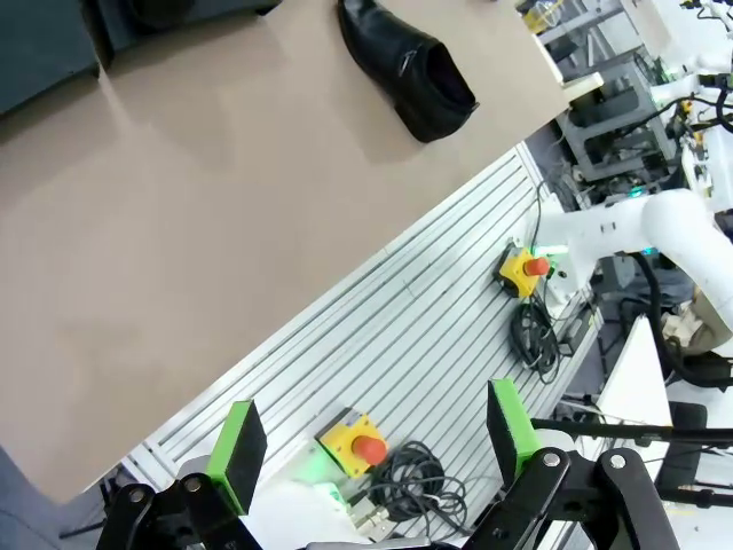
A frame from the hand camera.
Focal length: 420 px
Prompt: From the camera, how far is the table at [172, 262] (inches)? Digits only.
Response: 15.5

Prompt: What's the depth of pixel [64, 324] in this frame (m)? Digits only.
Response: 0.326

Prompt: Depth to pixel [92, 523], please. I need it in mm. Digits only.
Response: 936

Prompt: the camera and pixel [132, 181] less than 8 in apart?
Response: No

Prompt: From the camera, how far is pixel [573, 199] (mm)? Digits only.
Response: 2434

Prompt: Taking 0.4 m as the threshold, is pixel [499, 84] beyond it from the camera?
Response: Yes

